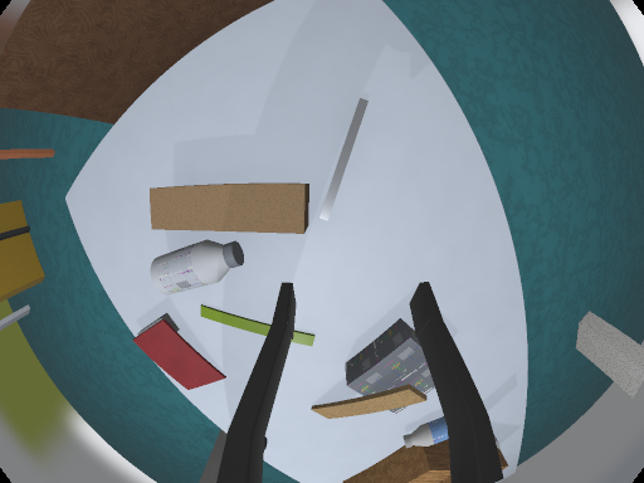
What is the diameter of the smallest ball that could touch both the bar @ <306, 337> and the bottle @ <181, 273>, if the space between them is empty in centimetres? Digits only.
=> 4
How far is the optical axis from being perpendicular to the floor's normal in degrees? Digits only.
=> 77
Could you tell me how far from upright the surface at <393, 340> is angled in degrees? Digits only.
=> 0
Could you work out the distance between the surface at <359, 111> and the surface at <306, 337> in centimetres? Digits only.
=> 30
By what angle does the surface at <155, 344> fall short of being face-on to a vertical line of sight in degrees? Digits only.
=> 10
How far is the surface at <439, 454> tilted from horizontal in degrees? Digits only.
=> 90
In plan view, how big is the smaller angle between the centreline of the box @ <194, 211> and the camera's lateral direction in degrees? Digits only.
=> 2
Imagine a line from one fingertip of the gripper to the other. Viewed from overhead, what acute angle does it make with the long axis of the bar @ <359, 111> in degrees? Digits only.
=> 72
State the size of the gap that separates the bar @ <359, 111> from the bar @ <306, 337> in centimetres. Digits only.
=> 16
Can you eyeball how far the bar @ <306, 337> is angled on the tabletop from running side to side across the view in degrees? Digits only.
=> 13
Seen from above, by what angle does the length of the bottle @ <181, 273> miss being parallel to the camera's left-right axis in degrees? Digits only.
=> 16
